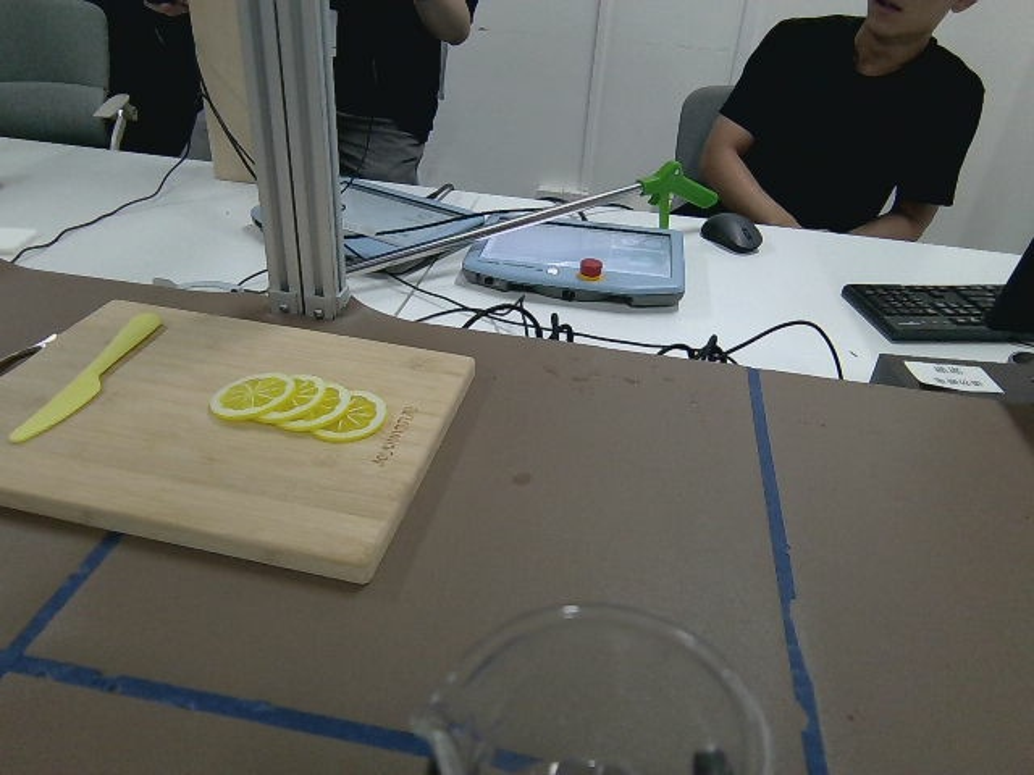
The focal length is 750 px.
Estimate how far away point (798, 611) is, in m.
0.43
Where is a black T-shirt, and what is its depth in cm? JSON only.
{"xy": [845, 136], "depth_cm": 146.9}
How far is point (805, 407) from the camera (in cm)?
60.9
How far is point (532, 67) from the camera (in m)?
2.36
